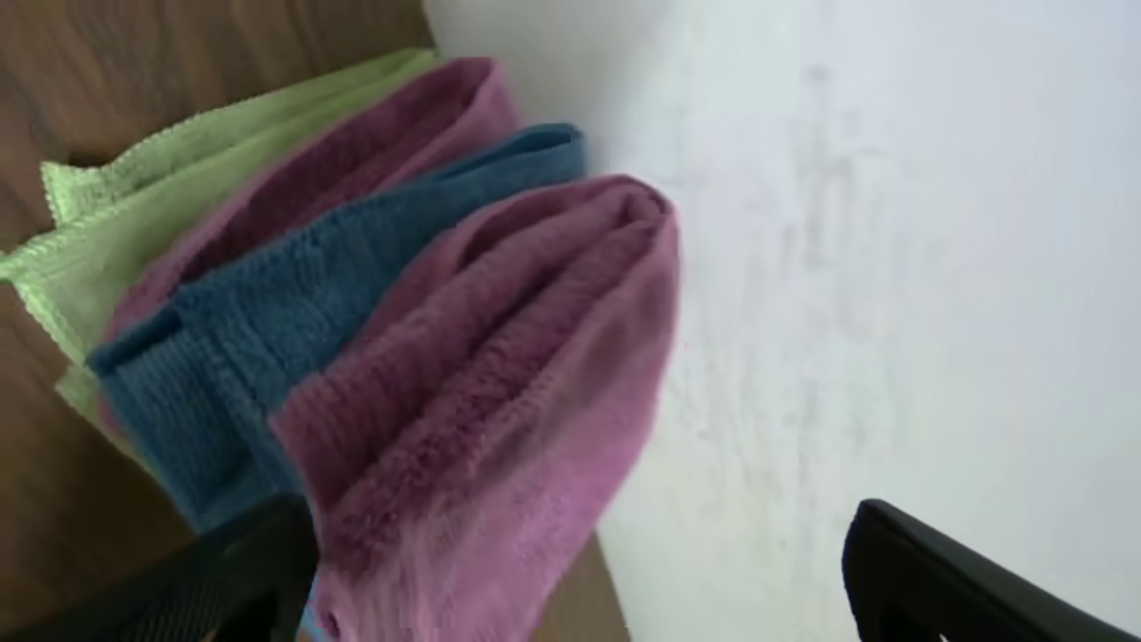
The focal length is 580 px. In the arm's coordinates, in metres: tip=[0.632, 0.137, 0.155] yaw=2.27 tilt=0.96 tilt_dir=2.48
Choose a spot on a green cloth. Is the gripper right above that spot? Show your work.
Green cloth: pixel (129, 204)
Spot straight below the gripper: (415, 456)
Offset right in the image ≈ -0.008 m
Offset up in the image ≈ 0.045 m
Image right, in the arm's axes = (cos(yaw), sin(yaw)) = (cos(2.27), sin(2.27)) = (-0.644, 0.765)
Image up, in the arm's axes = (-sin(yaw), cos(yaw)) = (-0.765, -0.644)
Move = offset right × image right + offset up × image up = -0.008 × (-0.644, 0.765) + 0.045 × (-0.765, -0.644) = (-0.029, -0.035) m
New position = tip + move = (0.632, 0.137) + (-0.029, -0.035) = (0.603, 0.102) m
Length of the move = √((-0.029)² + (-0.035)²) = 0.045 m
Lined up (within 0.02 m)? 0.045 ≥ 0.02, so no
